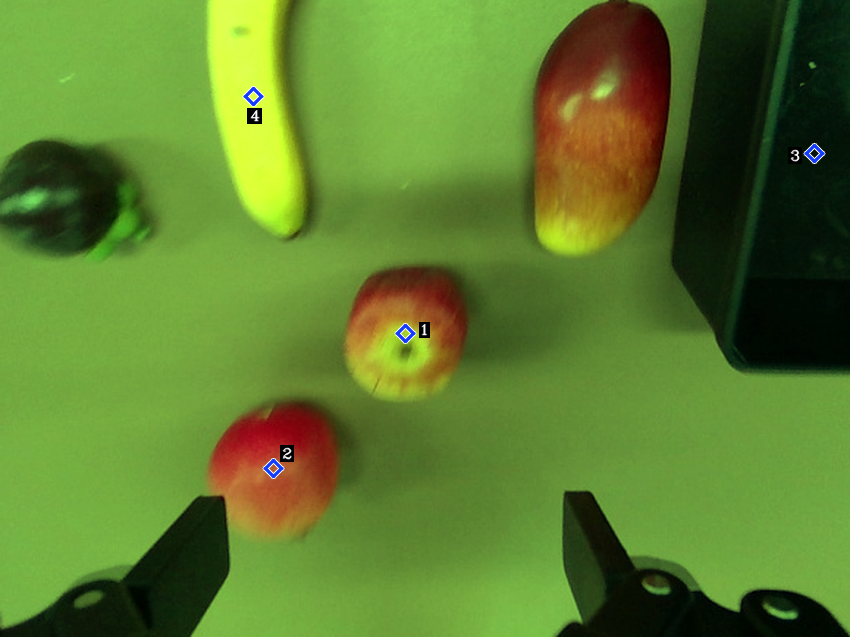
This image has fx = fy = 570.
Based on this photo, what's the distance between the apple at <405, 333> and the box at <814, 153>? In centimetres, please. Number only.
24.0
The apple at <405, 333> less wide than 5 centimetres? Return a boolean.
false
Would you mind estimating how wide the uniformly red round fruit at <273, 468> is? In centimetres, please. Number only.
7.8
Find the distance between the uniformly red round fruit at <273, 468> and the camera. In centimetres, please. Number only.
32.3
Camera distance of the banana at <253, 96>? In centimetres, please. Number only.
27.6
